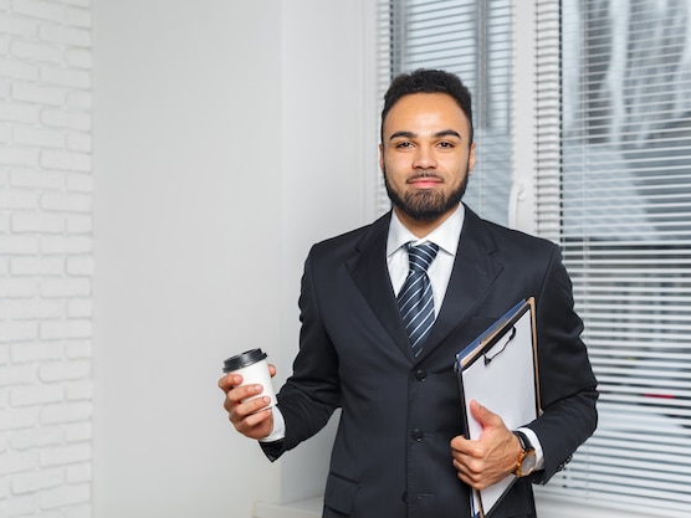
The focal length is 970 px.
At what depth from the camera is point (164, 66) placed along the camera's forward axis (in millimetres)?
3130

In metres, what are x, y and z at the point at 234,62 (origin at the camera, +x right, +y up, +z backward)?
(-0.34, 0.59, -2.93)

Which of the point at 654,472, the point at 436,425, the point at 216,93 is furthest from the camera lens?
the point at 216,93

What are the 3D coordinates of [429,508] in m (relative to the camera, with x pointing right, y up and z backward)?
(0.17, -0.50, -1.93)

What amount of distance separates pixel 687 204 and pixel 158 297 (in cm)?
164

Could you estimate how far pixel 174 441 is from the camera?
10.1 ft

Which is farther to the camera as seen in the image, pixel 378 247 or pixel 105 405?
pixel 105 405

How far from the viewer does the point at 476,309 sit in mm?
1980

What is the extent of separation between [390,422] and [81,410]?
166 cm

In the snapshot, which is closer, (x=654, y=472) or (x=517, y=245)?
(x=517, y=245)

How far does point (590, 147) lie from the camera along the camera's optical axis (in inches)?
105

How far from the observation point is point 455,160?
2031 millimetres

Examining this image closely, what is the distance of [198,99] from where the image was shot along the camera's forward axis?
3028 millimetres

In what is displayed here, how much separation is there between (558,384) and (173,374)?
146 centimetres

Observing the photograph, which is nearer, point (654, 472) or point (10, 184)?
point (654, 472)

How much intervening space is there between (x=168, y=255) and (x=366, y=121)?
2.51 ft

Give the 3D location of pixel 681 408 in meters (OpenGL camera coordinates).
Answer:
(0.87, -0.39, -2.52)

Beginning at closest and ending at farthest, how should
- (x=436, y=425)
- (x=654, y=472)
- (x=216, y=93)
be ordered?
(x=436, y=425) → (x=654, y=472) → (x=216, y=93)

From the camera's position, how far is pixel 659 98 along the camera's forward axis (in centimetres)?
257

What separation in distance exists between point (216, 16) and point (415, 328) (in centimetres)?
142

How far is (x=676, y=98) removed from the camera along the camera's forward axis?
2.54 metres

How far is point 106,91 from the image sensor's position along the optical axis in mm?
3312

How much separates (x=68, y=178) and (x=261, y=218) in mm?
829
